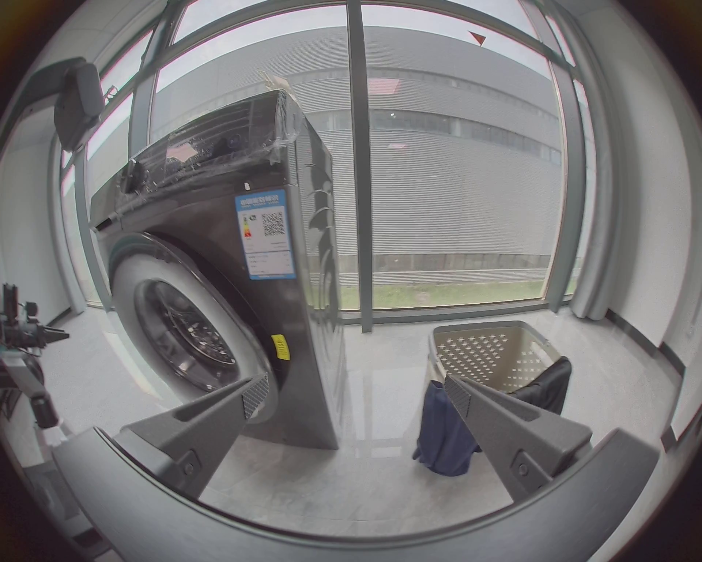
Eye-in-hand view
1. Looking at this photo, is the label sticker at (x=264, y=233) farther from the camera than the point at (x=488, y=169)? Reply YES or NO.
NO.
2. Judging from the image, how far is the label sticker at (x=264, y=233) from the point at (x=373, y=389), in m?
About 0.730 m.
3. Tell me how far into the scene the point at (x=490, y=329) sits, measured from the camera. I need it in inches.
About 20.3 in.
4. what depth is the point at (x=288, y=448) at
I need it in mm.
About 481 mm.
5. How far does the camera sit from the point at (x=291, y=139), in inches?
About 7.2 in.
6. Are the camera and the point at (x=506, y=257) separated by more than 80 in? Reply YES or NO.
NO.
